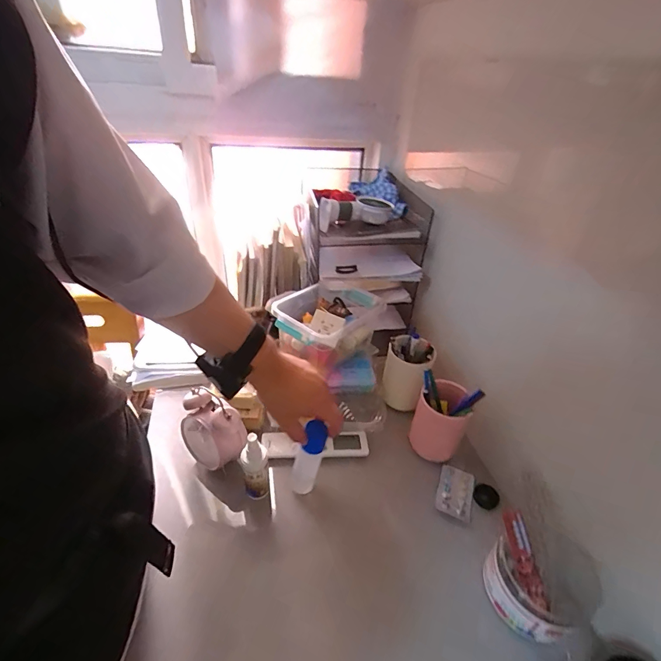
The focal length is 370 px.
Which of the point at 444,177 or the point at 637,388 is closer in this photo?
the point at 637,388

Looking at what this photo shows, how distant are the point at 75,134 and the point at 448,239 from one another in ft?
2.207

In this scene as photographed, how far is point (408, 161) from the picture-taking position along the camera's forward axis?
1.004m

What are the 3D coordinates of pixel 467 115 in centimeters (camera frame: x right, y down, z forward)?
(32.4, -51.0, 86.6)

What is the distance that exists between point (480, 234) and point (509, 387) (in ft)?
1.091

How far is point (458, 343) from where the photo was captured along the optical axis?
82.7cm

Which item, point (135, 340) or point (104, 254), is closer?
point (104, 254)

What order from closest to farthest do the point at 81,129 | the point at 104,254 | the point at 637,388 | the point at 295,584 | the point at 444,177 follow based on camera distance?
the point at 81,129
the point at 104,254
the point at 295,584
the point at 637,388
the point at 444,177

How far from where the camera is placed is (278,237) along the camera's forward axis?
770 mm

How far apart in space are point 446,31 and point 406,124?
0.324 metres

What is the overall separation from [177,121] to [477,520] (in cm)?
95.5

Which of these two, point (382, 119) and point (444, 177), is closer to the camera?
point (382, 119)

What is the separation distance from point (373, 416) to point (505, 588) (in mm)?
297

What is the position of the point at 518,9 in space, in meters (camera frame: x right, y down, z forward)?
(0.263, -0.449, 0.510)

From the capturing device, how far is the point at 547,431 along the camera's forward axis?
2.573 ft

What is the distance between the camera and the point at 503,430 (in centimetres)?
82.2

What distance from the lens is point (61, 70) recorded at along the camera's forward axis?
0.831 ft

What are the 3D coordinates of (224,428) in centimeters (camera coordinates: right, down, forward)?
(-16.0, 14.7, 55.1)

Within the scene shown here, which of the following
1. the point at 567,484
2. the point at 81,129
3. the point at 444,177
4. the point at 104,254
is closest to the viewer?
the point at 81,129

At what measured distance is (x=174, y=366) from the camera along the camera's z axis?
78.4 centimetres

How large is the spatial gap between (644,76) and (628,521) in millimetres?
857

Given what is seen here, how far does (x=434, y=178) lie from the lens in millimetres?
1006

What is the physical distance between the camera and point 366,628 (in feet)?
1.539
